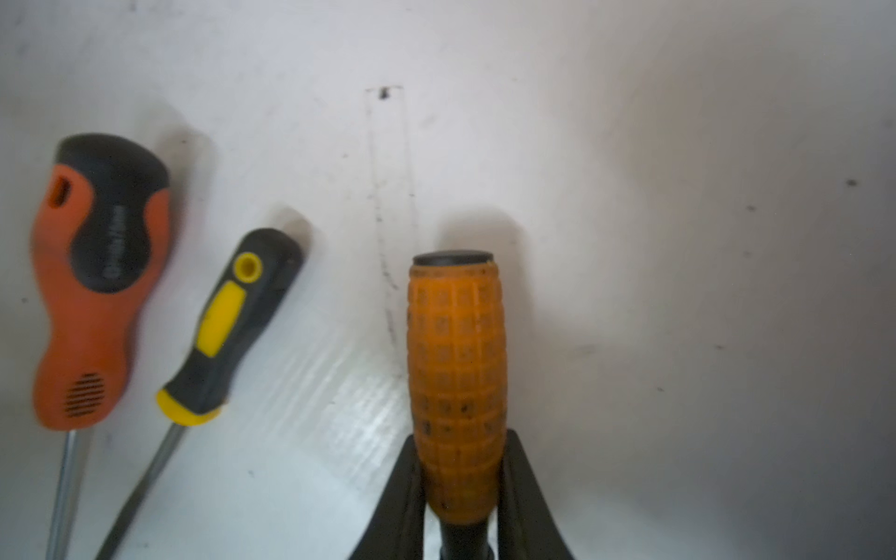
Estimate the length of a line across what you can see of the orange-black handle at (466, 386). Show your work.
Physical size ≈ 2.3 cm
Edge pixels: (409, 388), (506, 386)
Size in the image = √((506 − 409)² + (388 − 386)²) = 97 px
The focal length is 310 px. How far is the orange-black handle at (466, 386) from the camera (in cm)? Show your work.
Depth = focal length × physical size / size in the image = 310 × 2.3 / 97 = 7.4 cm
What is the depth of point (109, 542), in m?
0.106
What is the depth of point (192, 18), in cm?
10.3
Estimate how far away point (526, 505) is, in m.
0.062
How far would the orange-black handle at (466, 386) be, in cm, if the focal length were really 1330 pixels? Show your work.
Depth = focal length × physical size / size in the image = 1330 × 2.3 / 97 = 31.5 cm
